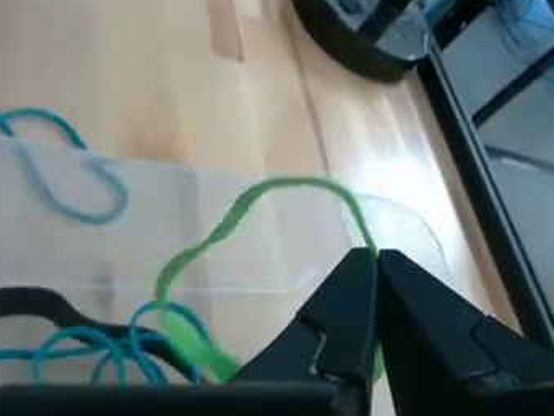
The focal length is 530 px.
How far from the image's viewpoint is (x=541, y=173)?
2.37 meters

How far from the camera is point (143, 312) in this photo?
23.1cm

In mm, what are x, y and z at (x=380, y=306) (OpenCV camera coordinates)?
(18, 17, 91)

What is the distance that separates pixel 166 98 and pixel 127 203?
0.251 feet

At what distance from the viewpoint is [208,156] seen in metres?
0.30

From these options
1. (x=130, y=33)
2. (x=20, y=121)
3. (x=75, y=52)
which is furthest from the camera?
(x=130, y=33)

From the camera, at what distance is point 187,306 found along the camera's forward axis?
24.9 cm

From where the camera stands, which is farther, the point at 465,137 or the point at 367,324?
the point at 465,137

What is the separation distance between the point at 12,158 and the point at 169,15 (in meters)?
0.15

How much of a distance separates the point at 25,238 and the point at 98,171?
0.05 metres

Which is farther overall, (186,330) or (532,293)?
(532,293)

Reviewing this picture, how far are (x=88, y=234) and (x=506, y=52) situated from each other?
298.8cm

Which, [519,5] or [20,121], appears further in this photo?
[519,5]

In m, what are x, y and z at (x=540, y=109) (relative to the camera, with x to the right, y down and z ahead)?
(1.420, -0.530, 2.695)

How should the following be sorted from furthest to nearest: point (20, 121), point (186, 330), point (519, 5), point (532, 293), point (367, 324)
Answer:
point (519, 5) > point (532, 293) > point (20, 121) > point (186, 330) > point (367, 324)

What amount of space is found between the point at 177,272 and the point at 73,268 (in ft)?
0.15

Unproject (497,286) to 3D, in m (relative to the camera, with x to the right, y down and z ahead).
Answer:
(0.160, 0.057, 0.370)

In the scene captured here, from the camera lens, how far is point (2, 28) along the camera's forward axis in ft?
0.91

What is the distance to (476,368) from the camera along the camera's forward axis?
0.06 meters

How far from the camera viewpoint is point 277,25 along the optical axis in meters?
0.40

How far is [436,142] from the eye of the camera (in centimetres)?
42.8

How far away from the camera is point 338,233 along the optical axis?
320mm
